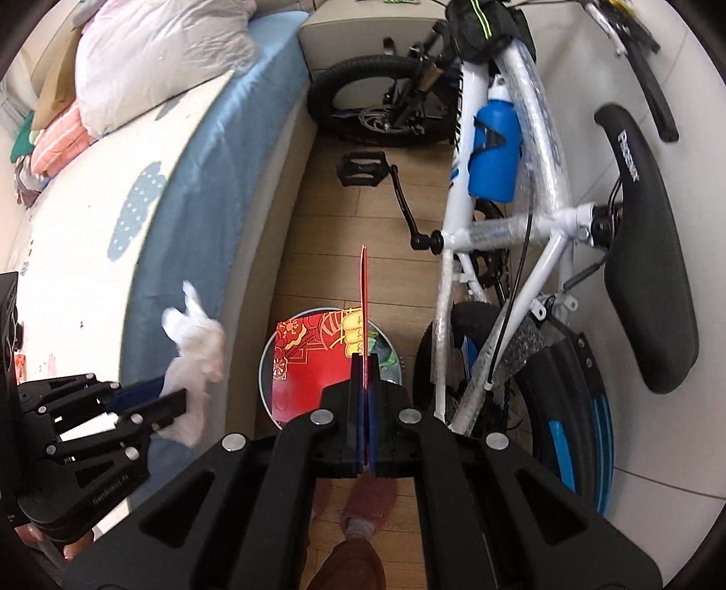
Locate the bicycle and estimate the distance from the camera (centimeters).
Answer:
(508,227), 30.3 centimeters

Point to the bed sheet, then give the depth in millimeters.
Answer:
[209,191], 349 millimeters

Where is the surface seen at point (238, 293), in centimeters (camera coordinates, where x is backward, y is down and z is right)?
(-46.5, 0.3, -22.1)

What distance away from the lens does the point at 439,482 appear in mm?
54

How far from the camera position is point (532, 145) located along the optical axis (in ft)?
0.791

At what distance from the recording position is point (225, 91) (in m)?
0.340

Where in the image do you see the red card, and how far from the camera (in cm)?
(309,363), 19.8 cm

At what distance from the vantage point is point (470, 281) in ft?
1.492

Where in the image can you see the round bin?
(268, 363)

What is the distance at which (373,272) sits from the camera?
0.737 metres

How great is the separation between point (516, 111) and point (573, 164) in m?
0.171

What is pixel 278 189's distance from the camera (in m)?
0.576

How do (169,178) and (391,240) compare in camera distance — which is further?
(391,240)

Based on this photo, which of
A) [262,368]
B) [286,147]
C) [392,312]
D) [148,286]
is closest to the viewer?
[148,286]

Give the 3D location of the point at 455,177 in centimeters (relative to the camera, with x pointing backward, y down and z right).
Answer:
(-39.8, -18.0, 14.8)

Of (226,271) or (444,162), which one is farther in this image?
(444,162)

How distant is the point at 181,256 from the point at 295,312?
437 millimetres

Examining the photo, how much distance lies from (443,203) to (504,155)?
18.65 inches

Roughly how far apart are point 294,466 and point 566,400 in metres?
0.262

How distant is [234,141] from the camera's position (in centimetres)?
37.7

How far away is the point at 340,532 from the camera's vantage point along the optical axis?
0.552 m
